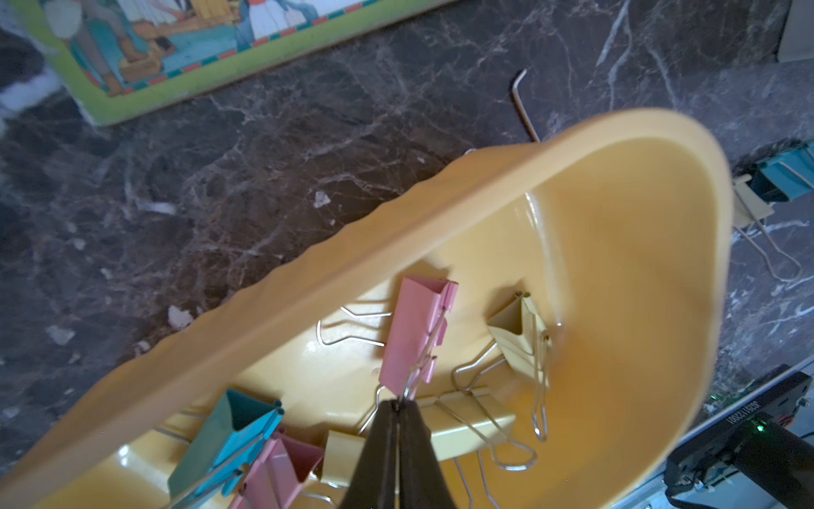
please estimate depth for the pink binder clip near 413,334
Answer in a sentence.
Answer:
The camera sees the pink binder clip near 413,334 at a depth of 11.9 centimetres.
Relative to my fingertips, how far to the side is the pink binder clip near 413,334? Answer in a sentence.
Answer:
The off-center distance of the pink binder clip near 413,334 from the gripper centerline is 0.7 centimetres to the right.
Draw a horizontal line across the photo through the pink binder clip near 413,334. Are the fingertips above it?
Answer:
No.
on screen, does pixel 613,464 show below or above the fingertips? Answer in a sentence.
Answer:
Pixel 613,464 appears below the fingertips in the photo.
